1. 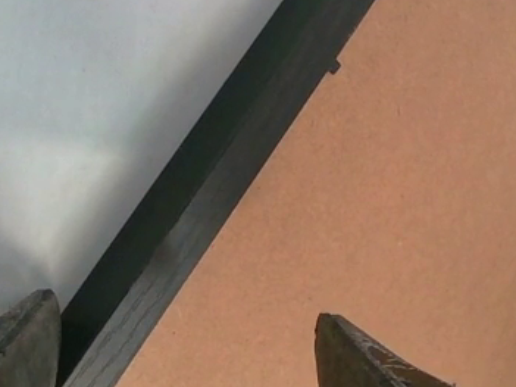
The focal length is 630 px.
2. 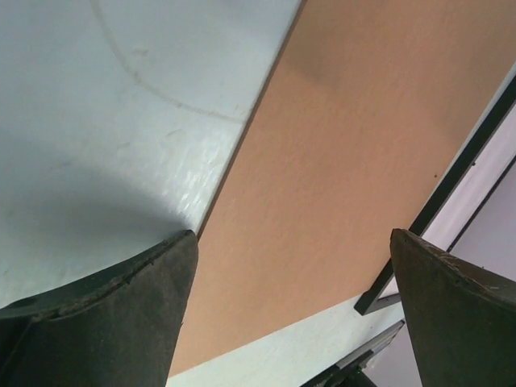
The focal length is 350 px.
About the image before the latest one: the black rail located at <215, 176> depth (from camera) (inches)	6
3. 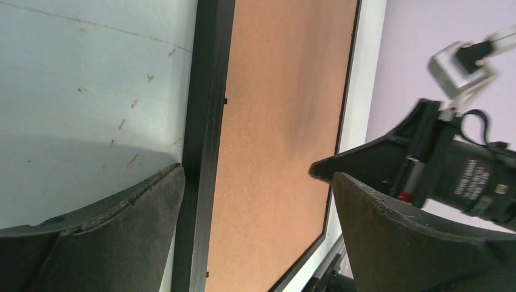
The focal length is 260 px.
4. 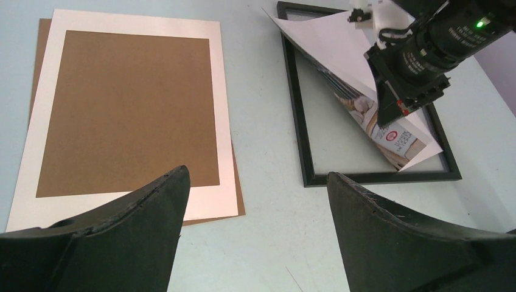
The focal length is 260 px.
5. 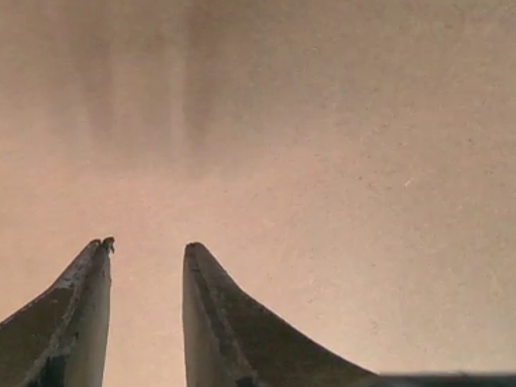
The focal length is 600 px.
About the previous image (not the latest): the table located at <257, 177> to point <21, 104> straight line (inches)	15
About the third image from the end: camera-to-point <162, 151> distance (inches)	6
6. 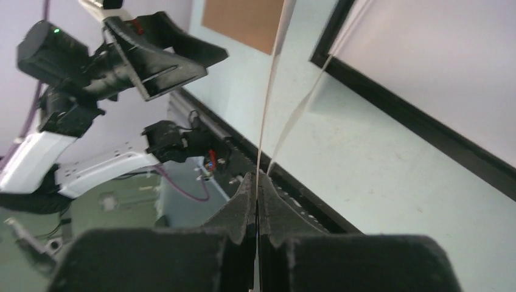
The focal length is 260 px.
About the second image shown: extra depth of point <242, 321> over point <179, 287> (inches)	4
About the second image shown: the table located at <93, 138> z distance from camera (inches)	4
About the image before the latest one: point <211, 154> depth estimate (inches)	6
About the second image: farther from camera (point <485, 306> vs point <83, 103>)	point <83, 103>
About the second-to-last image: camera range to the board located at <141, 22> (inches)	5
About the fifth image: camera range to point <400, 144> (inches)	6
